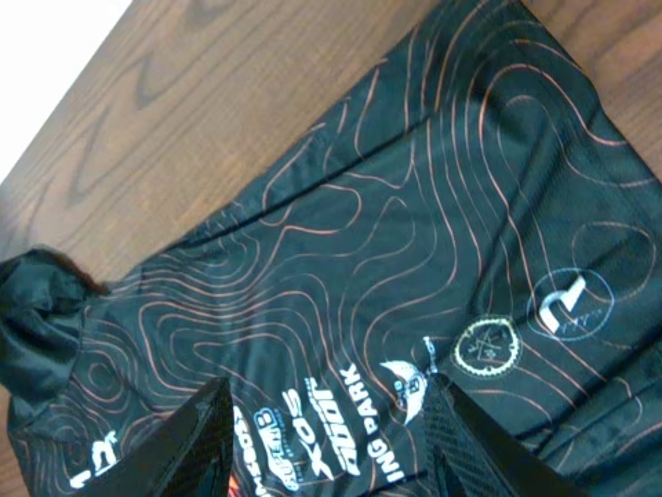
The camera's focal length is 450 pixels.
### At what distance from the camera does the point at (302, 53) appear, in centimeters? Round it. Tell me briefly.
In camera coordinates, the point at (302, 53) has a depth of 34 centimeters.

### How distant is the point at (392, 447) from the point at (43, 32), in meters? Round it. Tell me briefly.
Straight-line distance, the point at (43, 32) to the point at (392, 447): 0.46 meters.

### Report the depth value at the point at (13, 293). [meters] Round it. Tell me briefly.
The point at (13, 293) appears at a camera distance of 0.47 meters.

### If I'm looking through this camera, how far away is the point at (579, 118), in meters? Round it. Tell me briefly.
The point at (579, 118) sits 0.25 meters from the camera.

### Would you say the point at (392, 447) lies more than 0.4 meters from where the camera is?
no

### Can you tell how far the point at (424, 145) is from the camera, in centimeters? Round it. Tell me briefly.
The distance between the lens and the point at (424, 145) is 29 centimeters.

